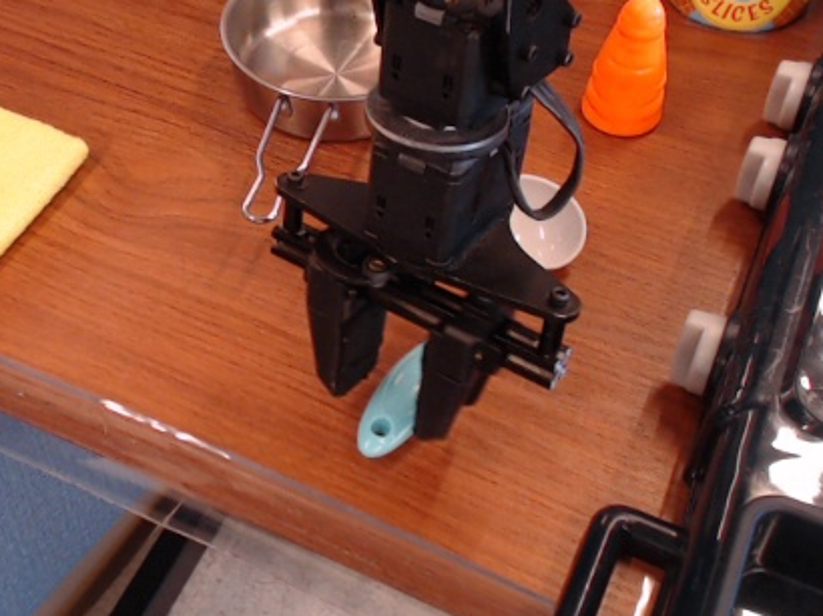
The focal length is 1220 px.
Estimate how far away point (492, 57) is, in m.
0.32
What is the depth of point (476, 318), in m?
0.35
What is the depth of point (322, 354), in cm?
39.0
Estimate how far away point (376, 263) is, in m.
0.38
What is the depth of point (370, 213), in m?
0.35
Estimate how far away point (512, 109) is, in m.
0.34
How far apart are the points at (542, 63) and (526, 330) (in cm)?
8.1
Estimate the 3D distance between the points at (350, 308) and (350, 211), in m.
0.03
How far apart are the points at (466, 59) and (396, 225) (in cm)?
6.1
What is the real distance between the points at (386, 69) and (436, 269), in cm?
6.1
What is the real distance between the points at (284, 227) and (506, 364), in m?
0.08
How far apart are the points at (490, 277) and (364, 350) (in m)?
0.07
